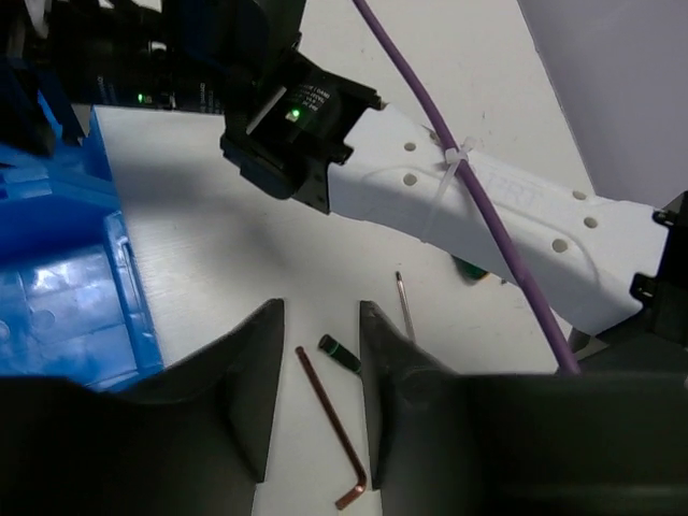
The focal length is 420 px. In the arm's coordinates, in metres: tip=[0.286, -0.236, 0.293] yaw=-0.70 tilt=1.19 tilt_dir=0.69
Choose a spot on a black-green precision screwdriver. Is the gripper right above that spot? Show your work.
Black-green precision screwdriver: at (342, 353)
Going straight down, the gripper lands at: (207, 350)
Error right in the picture ≈ 0.132 m
Error up in the picture ≈ 0.000 m
Picture right, in the arm's axes = (cos(yaw), sin(yaw)) = (cos(-0.70), sin(-0.70)) = (0.765, -0.644)
Picture up, in the arm's axes = (-sin(yaw), cos(yaw)) = (0.644, 0.765)
Move = error right × picture right + error up × picture up = 0.132 × (0.765, -0.644) + 0.000 × (0.644, 0.765) = (0.101, -0.085) m
Target = tip + move = (0.286, -0.236) + (0.101, -0.085) = (0.387, -0.321) m
Distance to move = √(0.101² + (-0.085)²) = 0.132 m
Lined up (within 0.02 m)? 0.132 ≥ 0.02, so no
